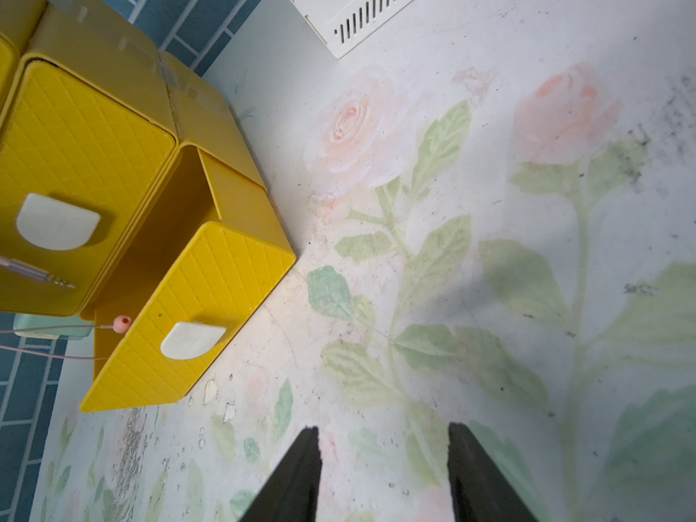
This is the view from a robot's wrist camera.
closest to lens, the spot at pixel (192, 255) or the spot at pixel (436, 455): The spot at pixel (436, 455)
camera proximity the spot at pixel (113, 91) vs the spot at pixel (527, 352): The spot at pixel (527, 352)
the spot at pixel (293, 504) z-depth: 69 millimeters
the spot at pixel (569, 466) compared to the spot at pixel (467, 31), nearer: The spot at pixel (569, 466)
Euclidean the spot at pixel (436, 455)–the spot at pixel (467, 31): 233 millimeters
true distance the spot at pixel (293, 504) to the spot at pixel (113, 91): 235 millimeters
